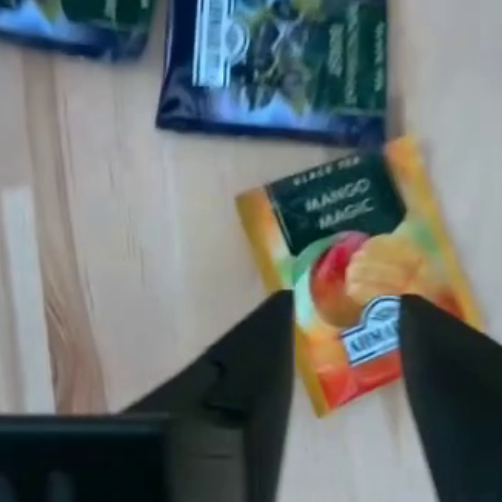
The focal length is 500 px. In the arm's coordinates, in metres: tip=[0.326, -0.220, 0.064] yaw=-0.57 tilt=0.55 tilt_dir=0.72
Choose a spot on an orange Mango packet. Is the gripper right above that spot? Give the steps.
Orange Mango packet: pixel (353, 265)
Where the gripper would land: (318, 320)
Gap right in the image ~ 0.011 m
Gap up in the image ~ 0.018 m
Image right, in the arm's axes = (cos(yaw), sin(yaw)) = (cos(-0.57), sin(-0.57)) = (0.842, -0.540)
Image up, in the arm's axes = (-sin(yaw), cos(yaw)) = (0.540, 0.842)
Move = gap right * image right + gap up * image up = 0.011 * (0.842, -0.540) + 0.018 * (0.540, 0.842) = (0.019, 0.009) m
Goal = tip + move = (0.326, -0.220) + (0.019, 0.009) = (0.345, -0.211) m
Distance to move = sqrt(0.019**2 + 0.009**2) = 0.021 m
Lined up (within 0.02 m)? 0.021 >= 0.02, so no
